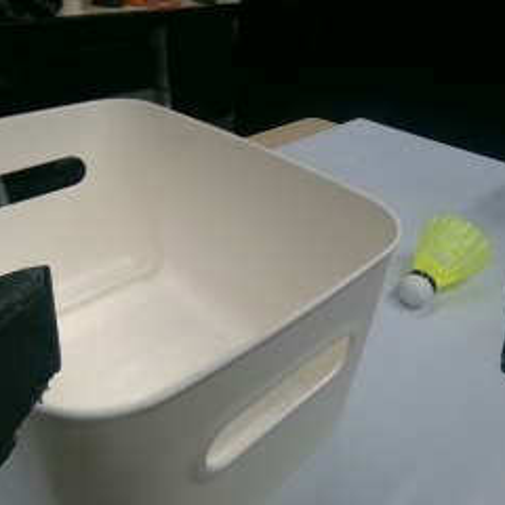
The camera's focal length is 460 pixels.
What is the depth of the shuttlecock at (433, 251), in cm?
39.9
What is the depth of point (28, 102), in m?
1.75
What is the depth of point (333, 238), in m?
0.25
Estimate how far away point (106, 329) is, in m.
0.35
